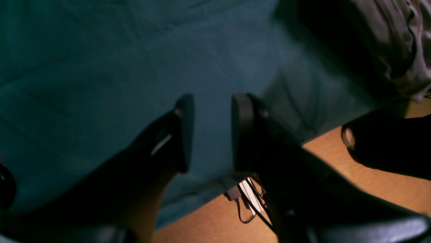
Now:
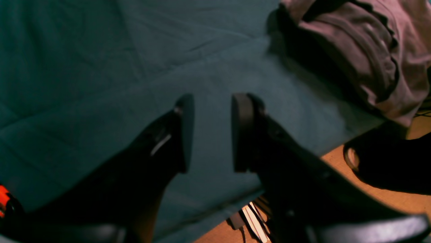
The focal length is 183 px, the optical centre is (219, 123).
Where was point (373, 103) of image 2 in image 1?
[389, 77]
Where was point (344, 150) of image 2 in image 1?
[342, 129]
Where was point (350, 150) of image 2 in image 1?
[348, 128]
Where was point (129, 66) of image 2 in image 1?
[120, 24]
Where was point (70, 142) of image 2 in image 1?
[59, 109]
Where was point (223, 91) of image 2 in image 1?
[226, 58]
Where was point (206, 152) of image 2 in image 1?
[206, 124]
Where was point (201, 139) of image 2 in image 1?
[201, 110]
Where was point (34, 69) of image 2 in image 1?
[13, 25]
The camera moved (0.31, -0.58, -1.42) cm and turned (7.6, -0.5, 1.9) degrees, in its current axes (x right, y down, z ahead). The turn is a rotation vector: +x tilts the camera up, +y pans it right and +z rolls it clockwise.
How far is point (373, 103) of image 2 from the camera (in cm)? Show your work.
In image 1: (389, 77)
Lens distortion: small
Without the rotation = (389, 77) rotated by (-7.6, 0.5, -1.9) degrees = (386, 96)
Parallax in x = 386 - 373 = 13 px
Pixels from centre = 386 - 219 = 167 px
Depth = (focal length * move right - pixels from centre * move ahead) / parallax = (183 * 0.31 - 167 * (-1.42)) / 13 = (56.73 - (-237.14)) / 13 = 293.87 / 13 = 22.6 cm
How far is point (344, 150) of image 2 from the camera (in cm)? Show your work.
In image 1: (342, 129)
Lens distortion: small
Without the rotation = (342, 129) rotated by (-7.6, 0.5, -1.9) degrees = (346, 149)
Parallax in x = 346 - 344 = 2 px, too small to triangulate
Depth by eye ~ 116.6 cm
